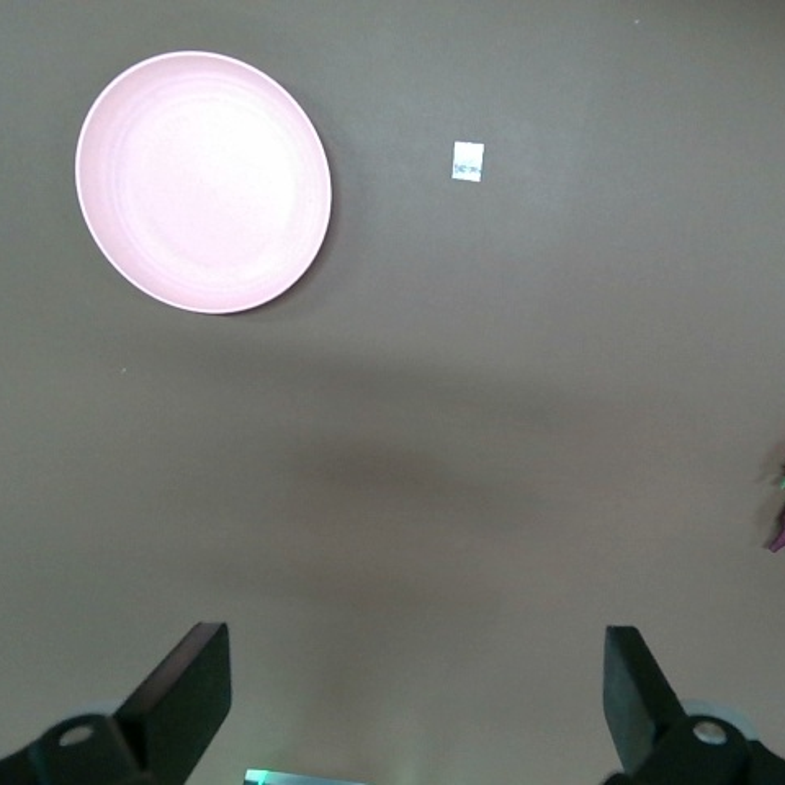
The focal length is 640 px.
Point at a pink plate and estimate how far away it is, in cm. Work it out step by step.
Pixel: (205, 179)
Endpoints: (93, 236), (312, 127)
Apparent span = sqrt((312 - 93)**2 + (236 - 127)**2) = 245 px
Real span ~ 20.0 cm
Distance = focal length * real span / apparent span = 640 * 20.0 / 245 = 52.2 cm
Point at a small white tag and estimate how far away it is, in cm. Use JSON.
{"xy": [466, 167], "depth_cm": 53.1}
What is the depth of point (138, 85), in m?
0.492
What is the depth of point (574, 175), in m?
0.536
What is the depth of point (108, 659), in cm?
62.9
